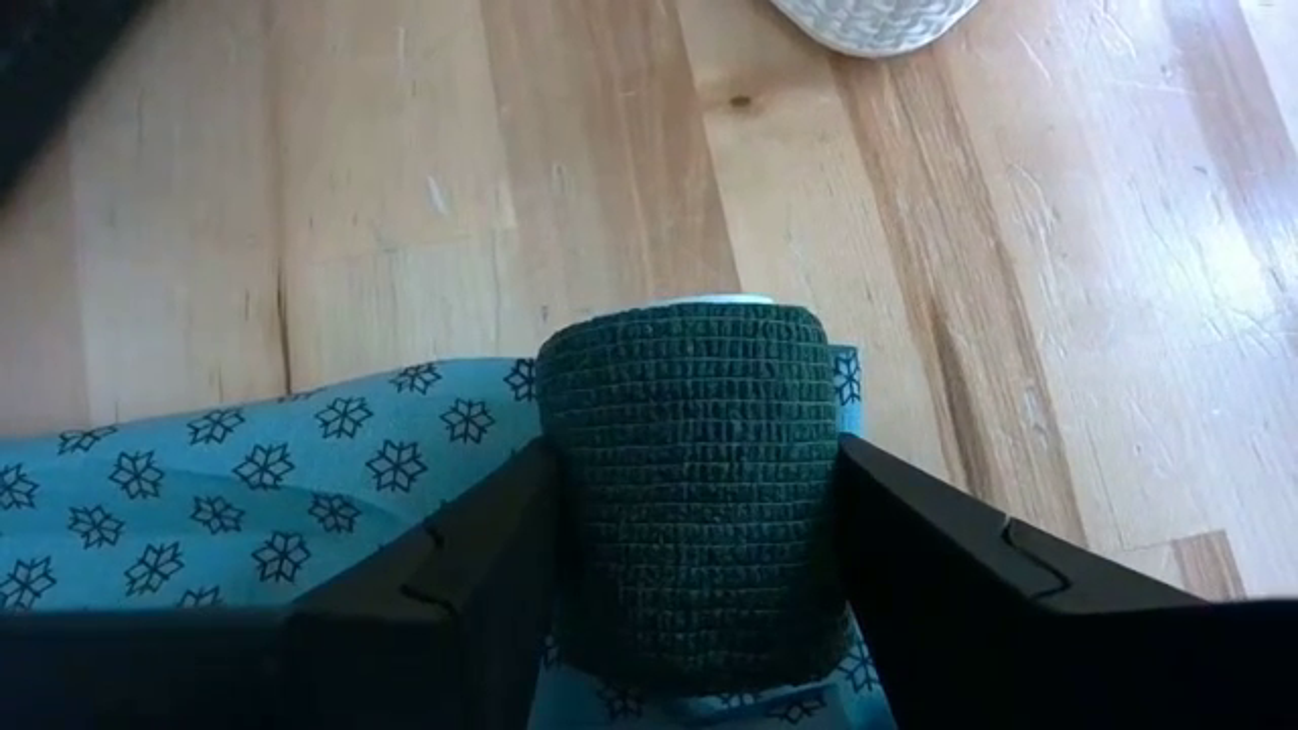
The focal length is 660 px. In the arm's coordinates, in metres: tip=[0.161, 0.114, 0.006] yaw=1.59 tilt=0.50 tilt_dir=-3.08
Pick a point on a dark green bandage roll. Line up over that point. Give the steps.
Dark green bandage roll: pixel (690, 487)
Going straight down, the gripper lands at: (704, 475)
Error right in the image ≈ -0.003 m
Error up in the image ≈ -0.001 m
Image right, in the arm's axes = (cos(yaw), sin(yaw)) = (cos(1.59), sin(1.59)) = (-0.019, 1.000)
Image up, in the arm's axes = (-sin(yaw), cos(yaw)) = (-1.000, -0.019)
Move = error right * image right + error up * image up = -0.003 * (-0.019, 1.000) + (-0.001) * (-1.000, -0.019) = (0.001, -0.003) m
Target = tip + move = (0.161, 0.114) + (0.001, -0.003) = (0.162, 0.111) m
Distance to move = sqrt(0.001^2 + (-0.003)^2) = 0.003 m
Lined up already (within 0.02 m)? 0.003 < 0.02, so yes
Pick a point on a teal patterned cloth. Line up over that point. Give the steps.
Teal patterned cloth: pixel (226, 509)
Going straight down, the gripper lands at: (704, 475)
Error right in the image ≈ -0.086 m
Error up in the image ≈ -0.006 m
Image right, in the arm's axes = (cos(yaw), sin(yaw)) = (cos(1.59), sin(1.59)) = (-0.019, 1.000)
Image up, in the arm's axes = (-sin(yaw), cos(yaw)) = (-1.000, -0.019)
Move = error right * image right + error up * image up = -0.086 * (-0.019, 1.000) + (-0.006) * (-1.000, -0.019) = (0.008, -0.086) m
Target = tip + move = (0.161, 0.114) + (0.008, -0.086) = (0.169, 0.028) m
Distance to move = sqrt(0.008^2 + (-0.086)^2) = 0.086 m
Lined up already (within 0.02 m)? 0.086 >= 0.02, so no
